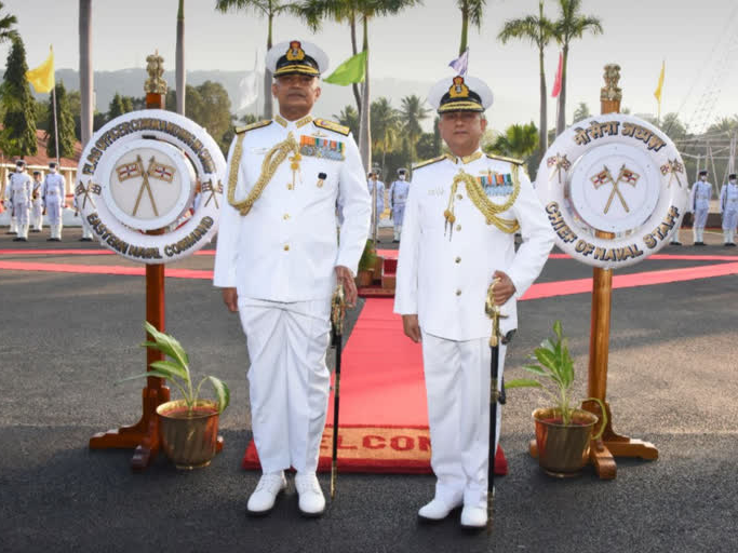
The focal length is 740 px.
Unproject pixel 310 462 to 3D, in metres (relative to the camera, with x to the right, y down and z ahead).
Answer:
(-0.28, 0.88, 3.48)

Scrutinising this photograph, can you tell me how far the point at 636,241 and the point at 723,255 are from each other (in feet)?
47.4

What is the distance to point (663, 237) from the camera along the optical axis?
3.91 metres

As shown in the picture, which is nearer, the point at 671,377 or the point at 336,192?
the point at 336,192

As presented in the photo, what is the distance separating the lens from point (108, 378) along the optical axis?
561 centimetres

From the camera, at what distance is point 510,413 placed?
4.80 m

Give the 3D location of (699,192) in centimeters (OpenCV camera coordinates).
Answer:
(919, -233, 2027)

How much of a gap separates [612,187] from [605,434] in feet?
4.47

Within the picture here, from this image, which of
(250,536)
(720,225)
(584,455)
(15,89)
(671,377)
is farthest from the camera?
(15,89)

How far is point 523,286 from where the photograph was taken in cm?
317

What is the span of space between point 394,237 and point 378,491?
18563mm

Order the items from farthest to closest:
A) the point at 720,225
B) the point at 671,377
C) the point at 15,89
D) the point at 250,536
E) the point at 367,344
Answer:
the point at 15,89
the point at 720,225
the point at 367,344
the point at 671,377
the point at 250,536

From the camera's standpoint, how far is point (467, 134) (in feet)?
10.5

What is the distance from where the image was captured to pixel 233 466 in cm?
386

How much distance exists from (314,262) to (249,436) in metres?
1.41

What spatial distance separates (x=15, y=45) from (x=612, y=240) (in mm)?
44945

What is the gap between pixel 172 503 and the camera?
3.39 m

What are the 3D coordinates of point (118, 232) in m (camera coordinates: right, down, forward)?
(-1.36, -0.24, 4.02)

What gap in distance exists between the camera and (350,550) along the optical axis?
2.93 m

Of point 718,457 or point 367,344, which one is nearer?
point 718,457

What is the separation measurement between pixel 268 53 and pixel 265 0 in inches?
942

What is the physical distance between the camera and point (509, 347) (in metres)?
6.74

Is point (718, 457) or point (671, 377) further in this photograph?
point (671, 377)
